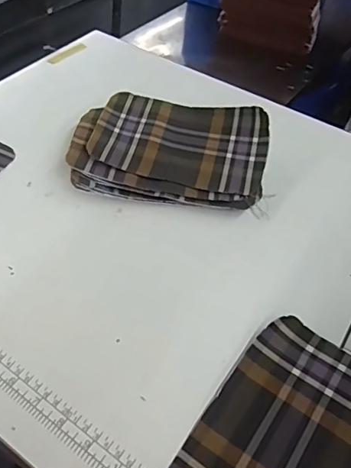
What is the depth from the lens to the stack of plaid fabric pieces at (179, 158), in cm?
54.4
